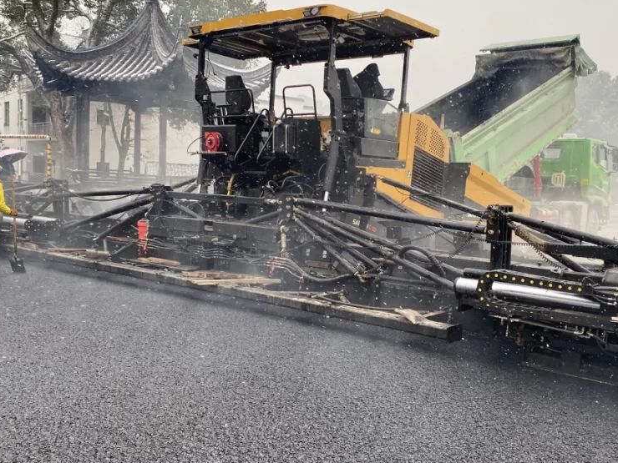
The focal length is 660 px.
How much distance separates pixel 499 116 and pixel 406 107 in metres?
2.47

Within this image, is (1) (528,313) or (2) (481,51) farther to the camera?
(2) (481,51)

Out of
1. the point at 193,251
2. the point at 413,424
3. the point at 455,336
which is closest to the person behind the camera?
the point at 413,424

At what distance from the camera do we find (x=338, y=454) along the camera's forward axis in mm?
2764

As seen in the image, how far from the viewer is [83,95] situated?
14417 millimetres

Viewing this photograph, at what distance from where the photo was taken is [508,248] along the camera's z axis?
12.8 feet

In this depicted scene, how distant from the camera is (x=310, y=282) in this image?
16.8 ft

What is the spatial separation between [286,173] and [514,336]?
317 centimetres

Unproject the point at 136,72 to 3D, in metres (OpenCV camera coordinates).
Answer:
(-3.35, -3.08, 13.10)

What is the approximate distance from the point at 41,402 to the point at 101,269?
3.12 meters

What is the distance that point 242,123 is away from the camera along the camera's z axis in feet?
21.4

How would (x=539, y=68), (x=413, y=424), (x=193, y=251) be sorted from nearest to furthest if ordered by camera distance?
(x=413, y=424), (x=193, y=251), (x=539, y=68)

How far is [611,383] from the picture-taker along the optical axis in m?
3.36

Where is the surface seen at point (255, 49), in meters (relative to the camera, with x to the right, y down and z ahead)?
(-0.55, -1.86, 6.85)

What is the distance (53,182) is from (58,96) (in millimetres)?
9891

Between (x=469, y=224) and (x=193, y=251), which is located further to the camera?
(x=193, y=251)

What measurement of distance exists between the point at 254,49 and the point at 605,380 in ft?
15.9

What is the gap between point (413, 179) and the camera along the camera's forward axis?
6783mm

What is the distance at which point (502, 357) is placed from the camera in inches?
162

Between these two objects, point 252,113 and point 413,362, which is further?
point 252,113

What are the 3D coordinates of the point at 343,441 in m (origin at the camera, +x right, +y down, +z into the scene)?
(0.15, 0.93, 2.89)

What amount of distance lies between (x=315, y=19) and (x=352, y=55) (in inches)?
46.8

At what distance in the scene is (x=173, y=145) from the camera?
30409mm
